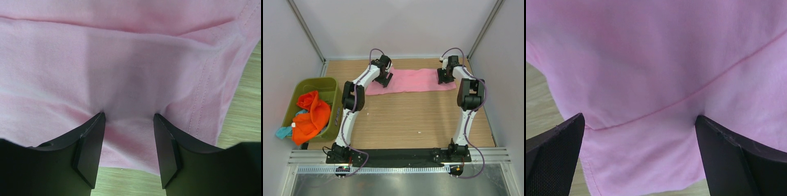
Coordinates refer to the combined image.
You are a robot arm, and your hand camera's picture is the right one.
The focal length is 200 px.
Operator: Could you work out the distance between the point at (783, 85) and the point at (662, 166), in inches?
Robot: 4.6 in.
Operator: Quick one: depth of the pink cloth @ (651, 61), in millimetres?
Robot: 138 mm.
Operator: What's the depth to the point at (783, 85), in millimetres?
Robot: 133 mm.
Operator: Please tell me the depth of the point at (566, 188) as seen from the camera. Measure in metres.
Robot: 0.112 m.
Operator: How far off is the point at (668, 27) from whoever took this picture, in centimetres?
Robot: 12.7 cm.
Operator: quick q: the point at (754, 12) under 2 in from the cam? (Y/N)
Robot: N.
